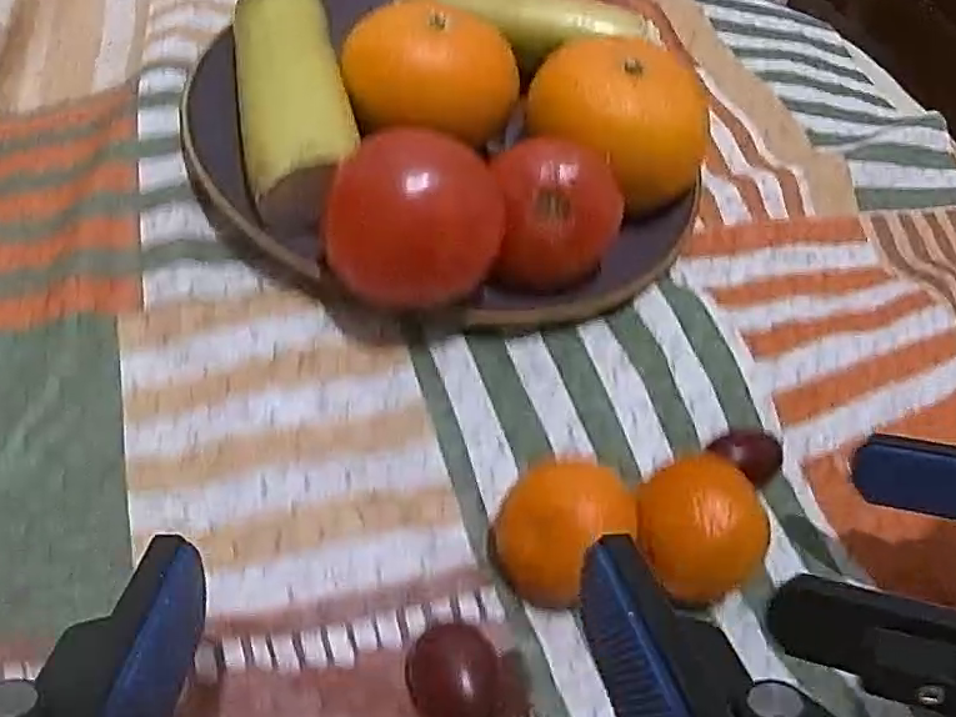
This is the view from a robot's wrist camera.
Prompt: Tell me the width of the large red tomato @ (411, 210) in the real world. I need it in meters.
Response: 0.048

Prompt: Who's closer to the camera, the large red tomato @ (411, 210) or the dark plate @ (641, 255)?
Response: large red tomato

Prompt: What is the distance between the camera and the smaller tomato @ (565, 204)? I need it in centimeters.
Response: 21.5

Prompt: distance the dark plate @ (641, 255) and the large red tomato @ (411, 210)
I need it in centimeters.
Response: 9.6

